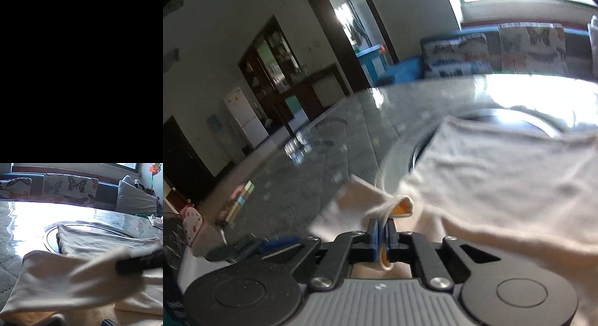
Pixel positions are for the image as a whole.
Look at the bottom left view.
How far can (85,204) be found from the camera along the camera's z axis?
1.940 m

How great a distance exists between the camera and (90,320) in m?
0.154

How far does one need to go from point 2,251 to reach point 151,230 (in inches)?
20.41

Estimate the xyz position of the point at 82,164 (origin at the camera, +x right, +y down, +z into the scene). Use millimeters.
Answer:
(62, -1260, 2539)

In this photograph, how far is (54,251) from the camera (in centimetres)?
31.7

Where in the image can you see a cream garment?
(97, 282)

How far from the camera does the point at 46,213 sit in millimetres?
532

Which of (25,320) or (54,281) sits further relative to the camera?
(54,281)

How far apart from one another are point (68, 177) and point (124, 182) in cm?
72.2

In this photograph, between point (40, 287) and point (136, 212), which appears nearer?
point (40, 287)

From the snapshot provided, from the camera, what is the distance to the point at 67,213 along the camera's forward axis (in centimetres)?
56.2

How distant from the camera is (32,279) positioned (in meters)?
0.173

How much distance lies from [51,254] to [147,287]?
15.3 cm

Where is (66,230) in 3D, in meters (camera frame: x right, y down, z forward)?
(-0.035, -0.033, 0.409)

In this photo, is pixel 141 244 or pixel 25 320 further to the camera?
pixel 141 244

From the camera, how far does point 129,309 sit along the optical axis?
0.193 m

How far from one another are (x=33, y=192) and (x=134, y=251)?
1677 mm

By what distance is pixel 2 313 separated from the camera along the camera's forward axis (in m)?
0.140
